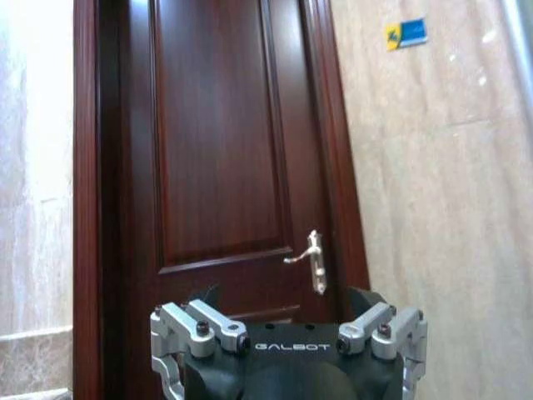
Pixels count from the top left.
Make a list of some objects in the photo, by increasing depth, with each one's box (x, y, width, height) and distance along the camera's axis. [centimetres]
- blue and yellow sticker: [386, 18, 41, 33]; 85.6 cm
- silver door handle: [283, 230, 44, 65]; 86.1 cm
- dark brown wooden door: [120, 0, 218, 399]; 93.6 cm

